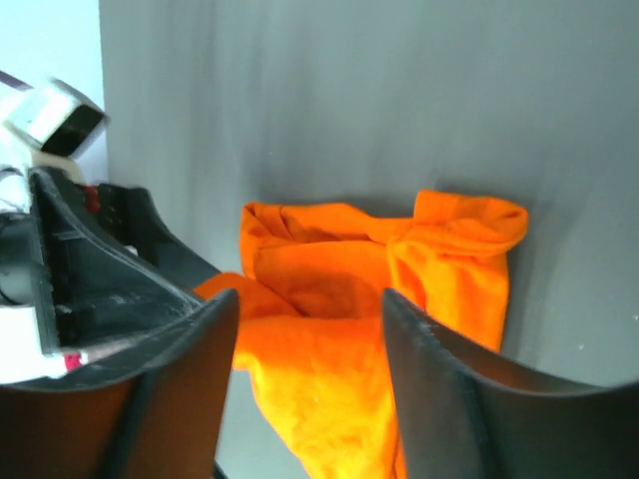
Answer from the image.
Could you tell me how far to the left or right the orange cloth at 320,263 is from the fingers in millimetres? Roughly is fine.
Answer: right 5 mm
How far must the jaws travel forward to reach the level of the orange cloth at 320,263 in millimetres? Roughly is fine.
Answer: 80 mm
